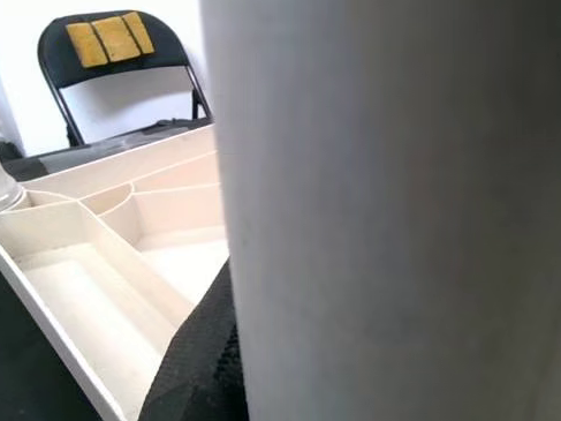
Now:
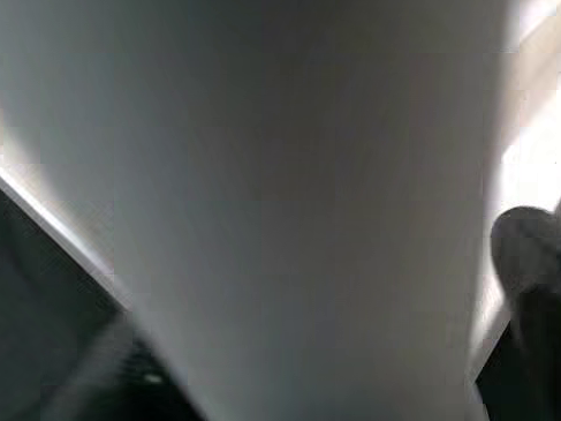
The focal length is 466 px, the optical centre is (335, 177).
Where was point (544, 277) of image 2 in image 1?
on the gripper
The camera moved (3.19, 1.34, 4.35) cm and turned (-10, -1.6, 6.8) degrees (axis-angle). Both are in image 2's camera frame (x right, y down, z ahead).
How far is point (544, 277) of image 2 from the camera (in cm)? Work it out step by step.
In image 1: it moves with the camera, so can't triangulate
Depth by eye ≈ 7.3 cm
